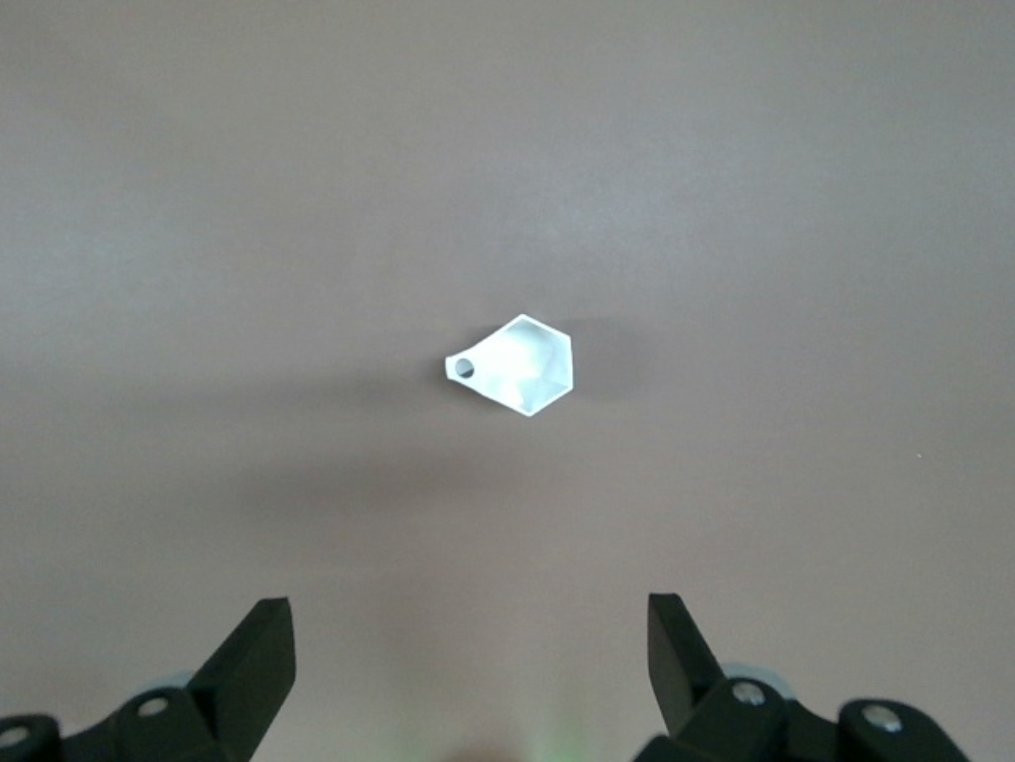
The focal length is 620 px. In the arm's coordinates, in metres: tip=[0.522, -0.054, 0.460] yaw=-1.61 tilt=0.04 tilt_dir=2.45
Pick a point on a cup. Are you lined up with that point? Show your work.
Cup: at (516, 364)
Spot straight below the gripper: (507, 376)
Error right in the picture: about 0.009 m
Error up in the picture: about 0.011 m
Picture right, in the arm's axes = (cos(yaw), sin(yaw)) = (cos(-1.61), sin(-1.61)) = (-0.039, -0.999)
Picture up, in the arm's axes = (-sin(yaw), cos(yaw)) = (0.999, -0.039)
Move = error right * picture right + error up * picture up = 0.009 * (-0.039, -0.999) + 0.011 * (0.999, -0.039) = (0.011, -0.009) m
Goal = tip + move = (0.522, -0.054) + (0.011, -0.009) = (0.533, -0.063) m
Distance to move = sqrt(0.011^2 + (-0.009)^2) = 0.014 m
Lined up (within 0.02 m)? 0.014 < 0.02, so yes
